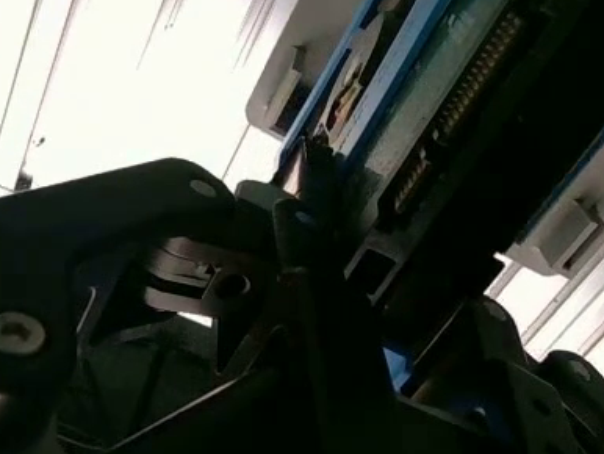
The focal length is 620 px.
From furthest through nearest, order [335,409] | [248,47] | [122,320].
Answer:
[248,47] > [122,320] > [335,409]

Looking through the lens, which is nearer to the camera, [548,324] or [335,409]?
[335,409]

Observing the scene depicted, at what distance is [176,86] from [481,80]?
0.25 meters

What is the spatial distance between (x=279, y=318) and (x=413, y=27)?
0.08 meters

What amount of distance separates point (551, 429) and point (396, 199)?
49 mm

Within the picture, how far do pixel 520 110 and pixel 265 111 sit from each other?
0.766 ft

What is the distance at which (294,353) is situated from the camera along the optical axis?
0.276 ft

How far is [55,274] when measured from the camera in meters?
0.08

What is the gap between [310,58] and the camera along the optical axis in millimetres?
314

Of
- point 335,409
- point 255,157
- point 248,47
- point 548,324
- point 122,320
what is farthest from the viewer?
point 548,324

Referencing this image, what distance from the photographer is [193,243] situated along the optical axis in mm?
104

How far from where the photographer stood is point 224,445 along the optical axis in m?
0.07

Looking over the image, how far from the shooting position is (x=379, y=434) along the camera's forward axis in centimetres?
7.3

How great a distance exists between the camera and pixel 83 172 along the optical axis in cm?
35.7

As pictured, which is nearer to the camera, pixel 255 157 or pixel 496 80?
pixel 496 80

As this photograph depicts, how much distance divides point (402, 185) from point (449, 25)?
0.04 meters

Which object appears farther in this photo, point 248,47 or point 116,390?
point 116,390

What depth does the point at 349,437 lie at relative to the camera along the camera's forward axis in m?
0.07

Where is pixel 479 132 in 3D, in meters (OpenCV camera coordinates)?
(0.030, -0.016, 0.106)

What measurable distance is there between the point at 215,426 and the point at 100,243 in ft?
0.11

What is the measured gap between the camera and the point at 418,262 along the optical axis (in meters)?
0.12

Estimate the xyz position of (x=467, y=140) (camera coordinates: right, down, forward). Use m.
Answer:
(0.029, -0.015, 0.108)

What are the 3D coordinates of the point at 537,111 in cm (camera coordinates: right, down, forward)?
(3.9, -1.9, 10.2)
